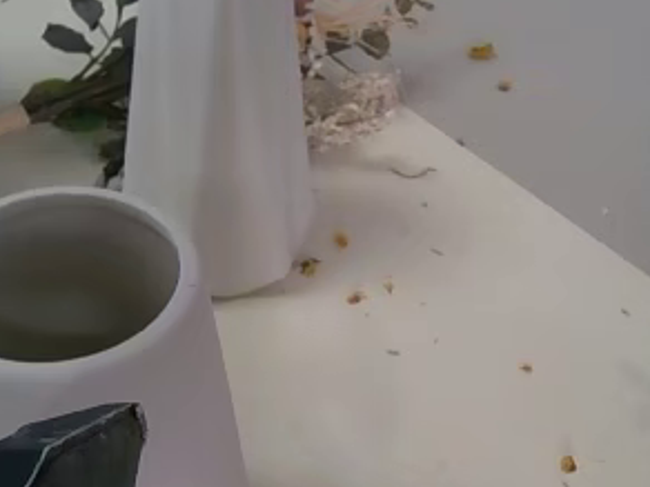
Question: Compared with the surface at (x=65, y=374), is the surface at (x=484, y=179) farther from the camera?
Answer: yes

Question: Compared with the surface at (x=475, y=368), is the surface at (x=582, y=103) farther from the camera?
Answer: yes

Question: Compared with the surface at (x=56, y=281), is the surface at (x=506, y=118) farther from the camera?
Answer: yes

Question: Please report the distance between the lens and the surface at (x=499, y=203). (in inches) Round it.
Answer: 17 in

